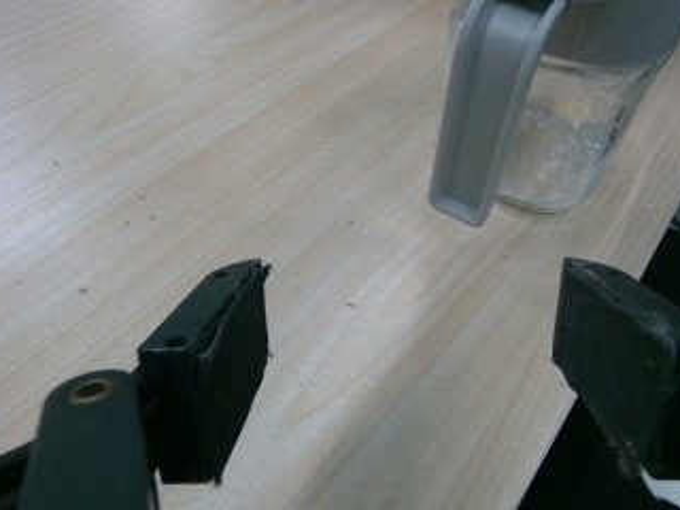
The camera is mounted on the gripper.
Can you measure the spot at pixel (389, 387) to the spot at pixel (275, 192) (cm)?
10.1 centimetres.
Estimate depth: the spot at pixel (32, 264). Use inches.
7.5 inches.
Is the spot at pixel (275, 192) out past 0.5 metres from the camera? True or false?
False.
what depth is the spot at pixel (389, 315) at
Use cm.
16.8 centimetres.
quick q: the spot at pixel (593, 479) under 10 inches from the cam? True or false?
True.
